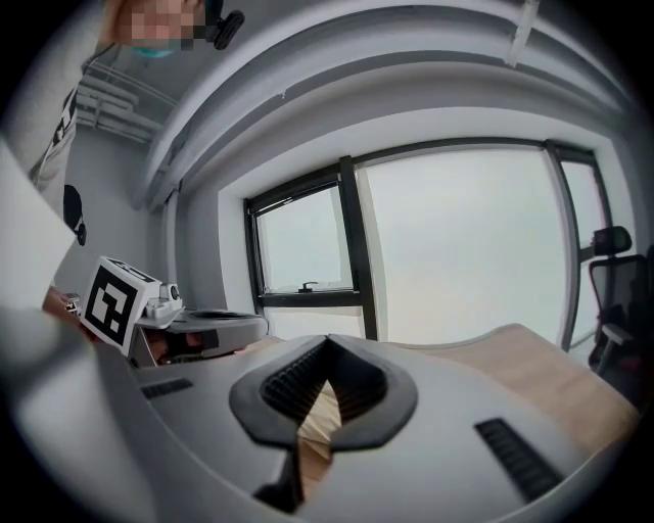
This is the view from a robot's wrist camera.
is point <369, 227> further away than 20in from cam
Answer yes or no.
Yes.
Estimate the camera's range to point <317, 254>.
1098mm.
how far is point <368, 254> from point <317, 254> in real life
385mm.
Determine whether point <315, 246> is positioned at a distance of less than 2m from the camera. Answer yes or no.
Yes.
